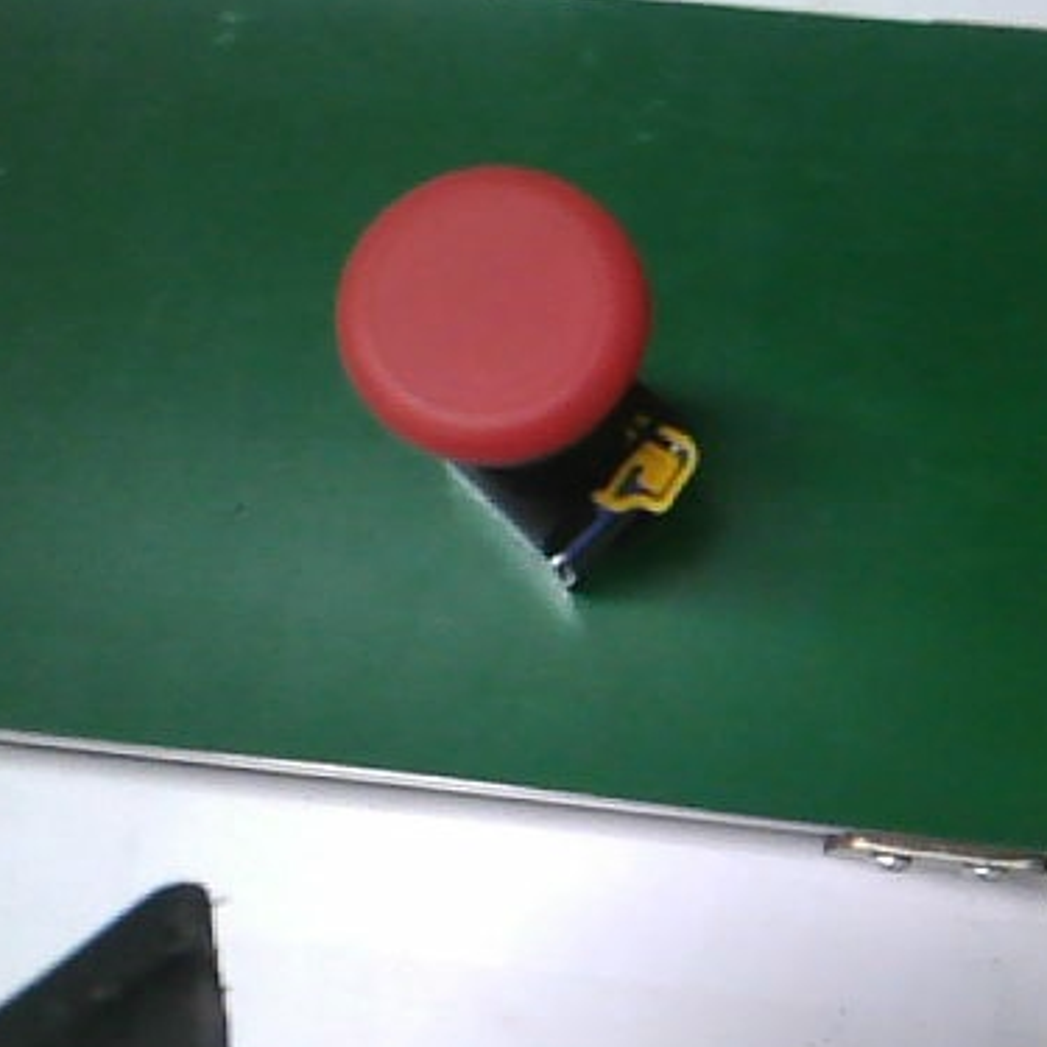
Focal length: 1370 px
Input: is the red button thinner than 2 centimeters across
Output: No.
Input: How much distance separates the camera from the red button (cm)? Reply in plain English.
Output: The distance from the camera to the red button is 16.4 centimeters.
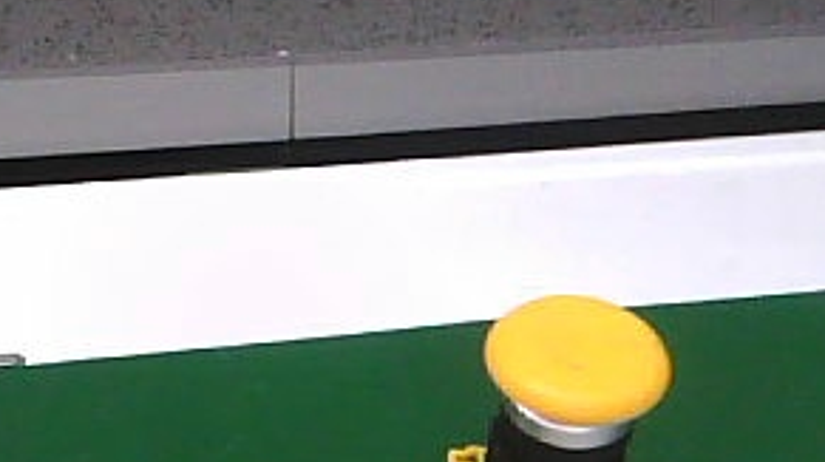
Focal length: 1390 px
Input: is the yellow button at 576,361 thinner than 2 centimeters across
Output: No.
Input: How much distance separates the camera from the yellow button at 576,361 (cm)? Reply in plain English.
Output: The distance from the camera to the yellow button at 576,361 is 30.5 centimeters.
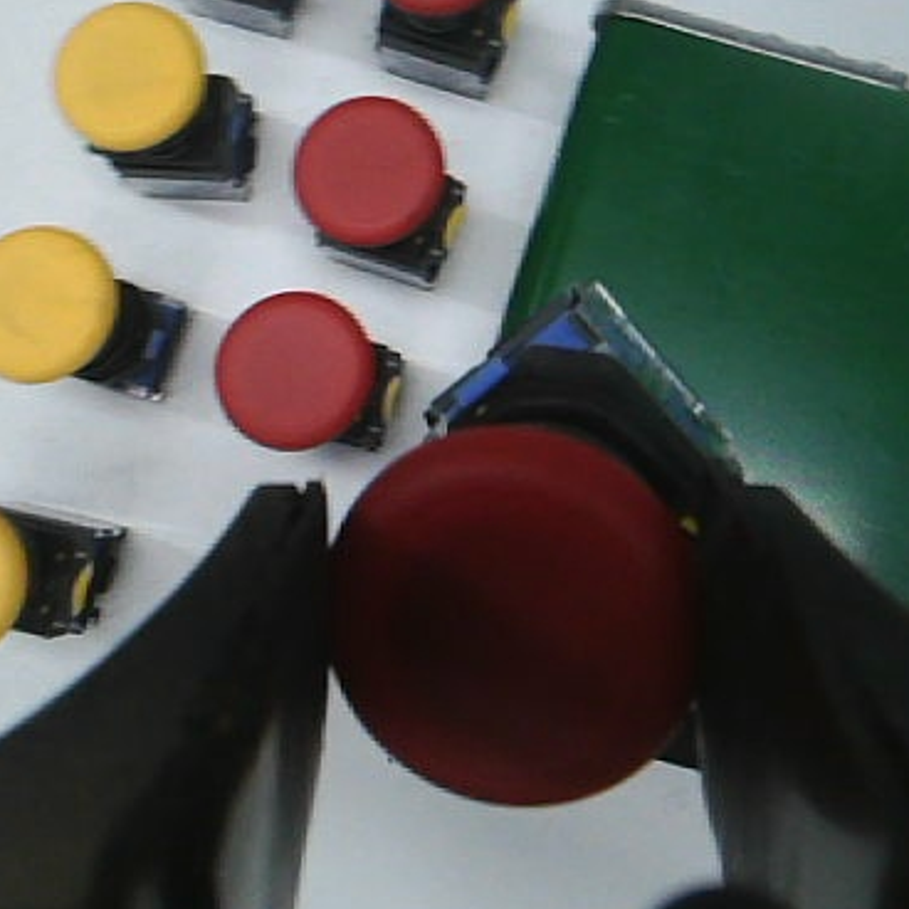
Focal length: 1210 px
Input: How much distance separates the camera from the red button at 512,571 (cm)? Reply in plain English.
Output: The distance from the camera to the red button at 512,571 is 11.5 centimeters.
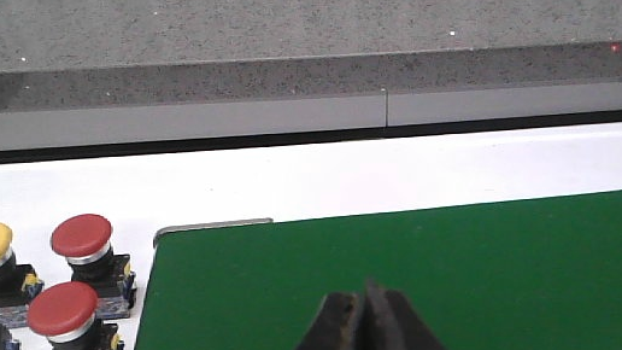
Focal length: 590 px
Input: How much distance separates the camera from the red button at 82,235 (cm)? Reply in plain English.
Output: The distance from the camera to the red button at 82,235 is 38.7 centimeters.
